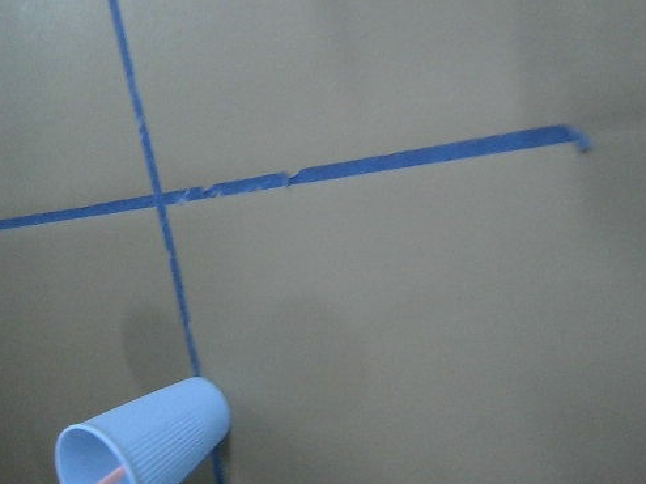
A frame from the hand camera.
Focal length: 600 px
From the lens, the point at [233, 428] is about 492 mm away.
The distance from the point at [300, 207] to the point at [386, 399] is 141 mm.
The camera sees the point at [300, 207] at a depth of 405 mm.
The camera depth at the point at [487, 325] is 353 mm.
The camera is separated from the point at [386, 399] by 405 mm.
